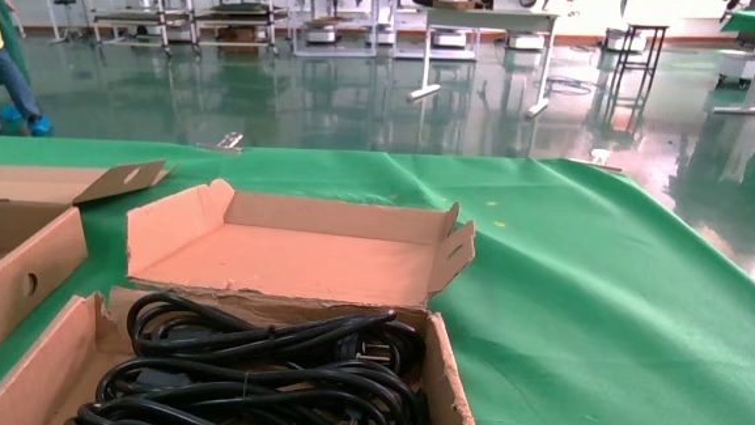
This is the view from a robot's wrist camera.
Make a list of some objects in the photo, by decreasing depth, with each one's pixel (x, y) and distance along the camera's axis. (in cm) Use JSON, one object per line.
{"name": "brown cardboard box", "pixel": [241, 37], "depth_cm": 508.9}
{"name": "black stool", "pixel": [649, 64], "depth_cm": 378.5}
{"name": "white table", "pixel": [475, 20], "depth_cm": 290.9}

